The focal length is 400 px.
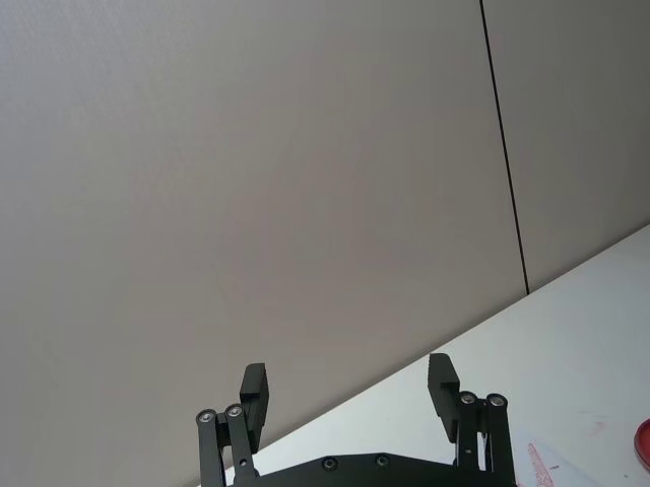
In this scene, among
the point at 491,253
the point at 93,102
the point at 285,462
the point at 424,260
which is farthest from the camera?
the point at 491,253

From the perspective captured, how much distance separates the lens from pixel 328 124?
38.7 centimetres

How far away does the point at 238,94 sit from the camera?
0.348 meters

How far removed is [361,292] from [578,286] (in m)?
0.303

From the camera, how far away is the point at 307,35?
0.363 meters

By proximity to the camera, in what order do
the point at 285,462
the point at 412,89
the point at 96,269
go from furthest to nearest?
the point at 412,89 > the point at 285,462 > the point at 96,269

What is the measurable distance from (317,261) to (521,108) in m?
0.313

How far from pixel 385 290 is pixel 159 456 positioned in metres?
0.277

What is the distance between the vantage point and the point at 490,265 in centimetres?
50.9

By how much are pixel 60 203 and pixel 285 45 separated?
0.754ft

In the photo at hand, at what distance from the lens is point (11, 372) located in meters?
0.314

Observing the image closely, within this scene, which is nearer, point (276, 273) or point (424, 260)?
point (276, 273)

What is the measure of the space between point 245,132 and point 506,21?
327 mm

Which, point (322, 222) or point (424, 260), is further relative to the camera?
point (424, 260)

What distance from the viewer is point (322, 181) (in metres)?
0.395

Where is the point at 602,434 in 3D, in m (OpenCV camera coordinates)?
(0.224, 0.161, 0.322)

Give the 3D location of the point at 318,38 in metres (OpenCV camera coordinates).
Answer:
(-0.008, -0.184, 0.368)

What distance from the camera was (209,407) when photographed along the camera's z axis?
0.385m

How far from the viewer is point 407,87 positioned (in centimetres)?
41.5

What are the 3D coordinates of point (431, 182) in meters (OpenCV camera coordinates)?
(0.117, -0.062, 0.448)

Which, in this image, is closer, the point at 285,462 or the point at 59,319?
the point at 59,319

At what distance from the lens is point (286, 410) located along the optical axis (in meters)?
0.420

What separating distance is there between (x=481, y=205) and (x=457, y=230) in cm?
4.6
